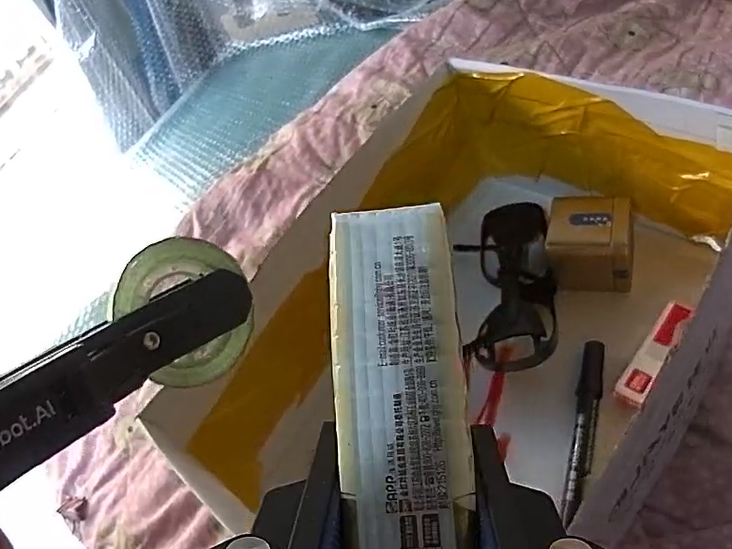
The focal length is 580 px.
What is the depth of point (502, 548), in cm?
8.2
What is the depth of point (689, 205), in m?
0.334
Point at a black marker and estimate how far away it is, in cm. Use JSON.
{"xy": [583, 419], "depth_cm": 31.1}
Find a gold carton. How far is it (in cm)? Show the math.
Location: (586, 254)
Endpoints: (589, 291), (591, 196)
Apparent span = √((591 − 589)² + (291 − 196)²) = 95 px
True span ≈ 6.1 cm
Depth = focal length × true span ÷ apparent span = 580 × 6.1 ÷ 95 = 37.2 cm
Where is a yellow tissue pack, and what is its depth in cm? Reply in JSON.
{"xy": [398, 363], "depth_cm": 10.5}
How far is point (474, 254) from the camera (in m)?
0.420
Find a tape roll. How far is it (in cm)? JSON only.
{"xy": [179, 269], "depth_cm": 17.6}
